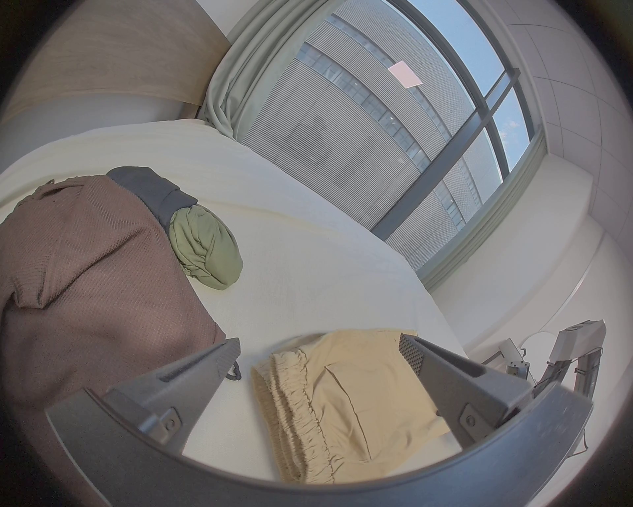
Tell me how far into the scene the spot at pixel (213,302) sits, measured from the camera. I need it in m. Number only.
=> 0.187
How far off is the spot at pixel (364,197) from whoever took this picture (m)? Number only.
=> 1.331
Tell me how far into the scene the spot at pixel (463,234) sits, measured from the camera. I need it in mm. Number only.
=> 1398
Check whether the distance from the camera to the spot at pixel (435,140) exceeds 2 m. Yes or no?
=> No
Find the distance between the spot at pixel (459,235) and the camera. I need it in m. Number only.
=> 1.431
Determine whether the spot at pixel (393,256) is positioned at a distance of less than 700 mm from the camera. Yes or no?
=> No
